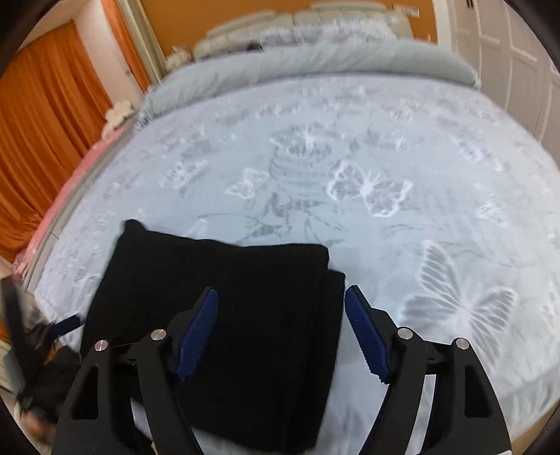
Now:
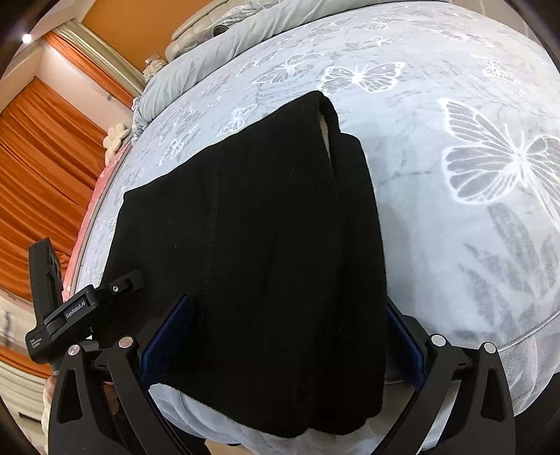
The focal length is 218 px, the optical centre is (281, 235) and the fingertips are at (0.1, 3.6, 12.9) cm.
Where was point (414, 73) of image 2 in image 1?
[415, 202]
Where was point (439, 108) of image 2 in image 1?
[420, 252]
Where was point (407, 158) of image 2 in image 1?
[376, 296]
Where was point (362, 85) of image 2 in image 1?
[367, 201]
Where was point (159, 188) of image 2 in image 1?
[170, 248]
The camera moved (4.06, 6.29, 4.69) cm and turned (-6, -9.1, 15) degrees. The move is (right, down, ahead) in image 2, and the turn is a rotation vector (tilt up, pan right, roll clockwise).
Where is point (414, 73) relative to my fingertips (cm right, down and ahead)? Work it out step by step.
Match in image 1: (415, 202)
Lens distortion: too large to triangulate
Depth ~ 15.1 cm
Right of the camera ~ 14.5 cm
Down from the camera ~ -17.5 cm
From the fingertips = (right, down, depth) - fingertips = (14.5, -17.5, 15.1) - (0.1, 3.6, 12.9) = (14.4, -21.1, 2.2) cm
Is that point where the fingertips would close? no
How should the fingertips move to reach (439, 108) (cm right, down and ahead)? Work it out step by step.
Match in image 1: (420, 252)
Lens distortion: too large to triangulate
Depth ~ 12.3 cm
Right of the camera ~ 13.4 cm
Down from the camera ~ -10.7 cm
From the fingertips = (right, down, depth) - fingertips = (13.4, -10.7, 12.3) - (0.1, 3.6, 12.9) = (13.3, -14.3, -0.6) cm
Is that point where the fingertips would close? no
